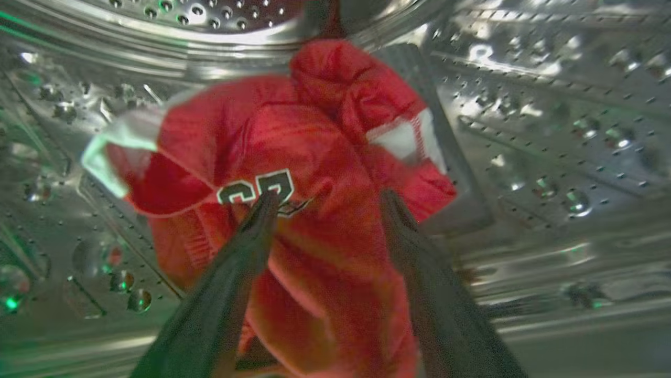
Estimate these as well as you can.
> is the spot at <92, 60> behind the spot at <478, 31> depth-wise
(Y/N)
N.
> How far back from the lens is the spot at <377, 24>? Use cm.
It's 27.5 centimetres away.
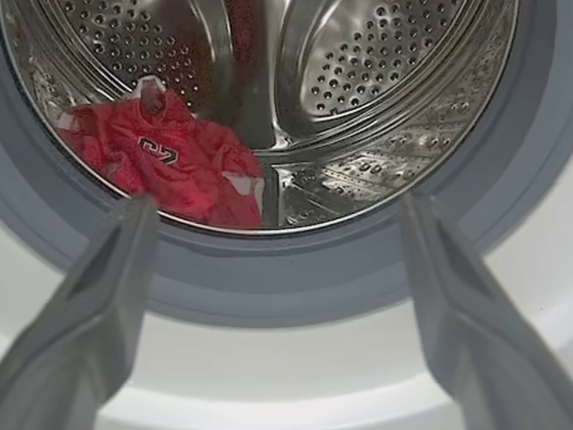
> is the spot at <230, 288> behind the spot at <442, 73> depth-wise
(Y/N)
N.
> How far back from the lens is the spot at <502, 352>? Use cm.
It's 7.3 centimetres away.
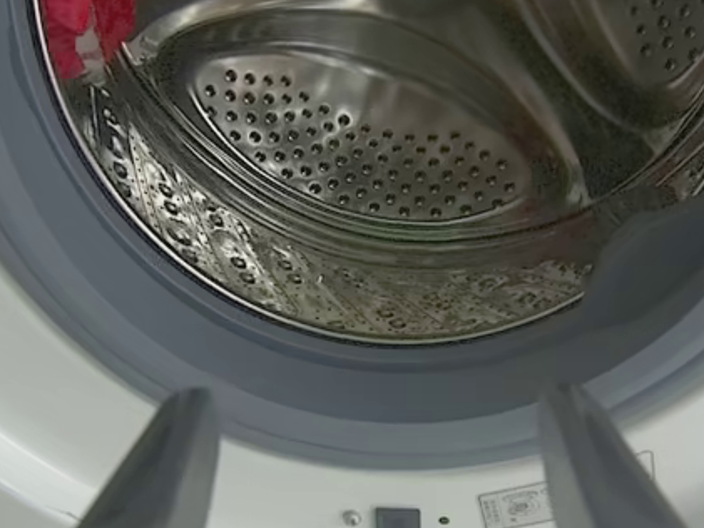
> is the spot at <649, 67> behind the spot at <693, 340> depth-wise
(Y/N)
Y.
> How far back from the lens is the spot at <343, 428>? Use cm.
It's 36.0 centimetres away.
